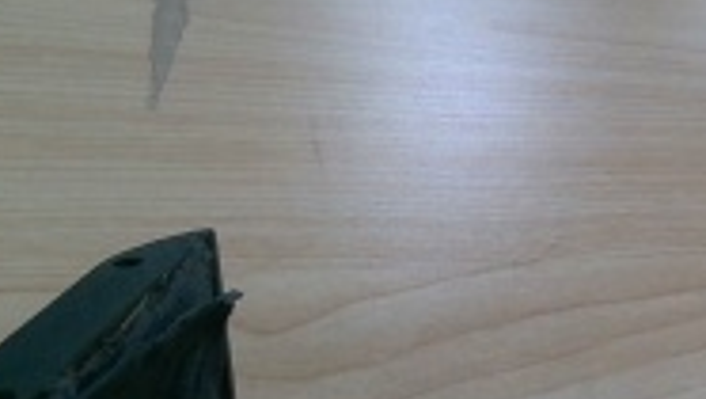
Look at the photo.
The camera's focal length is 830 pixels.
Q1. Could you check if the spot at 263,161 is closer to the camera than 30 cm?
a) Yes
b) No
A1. a

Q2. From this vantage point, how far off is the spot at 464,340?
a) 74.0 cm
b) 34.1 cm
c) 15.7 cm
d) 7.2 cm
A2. c

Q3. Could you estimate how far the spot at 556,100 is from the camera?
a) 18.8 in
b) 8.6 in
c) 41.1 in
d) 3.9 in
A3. b

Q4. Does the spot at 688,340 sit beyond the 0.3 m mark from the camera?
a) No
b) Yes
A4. a

